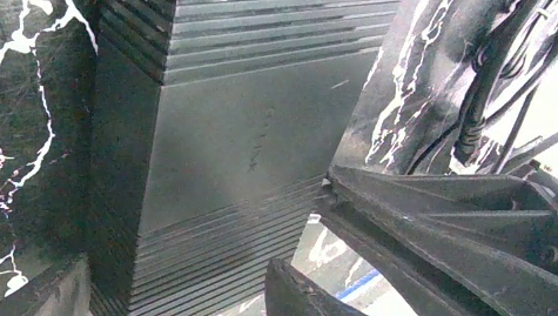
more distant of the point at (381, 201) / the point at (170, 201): The point at (381, 201).
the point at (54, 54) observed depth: 3.9 inches.
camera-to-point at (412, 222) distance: 7.4 inches.
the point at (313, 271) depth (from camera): 12.0 inches.
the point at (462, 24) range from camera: 9.4 inches.
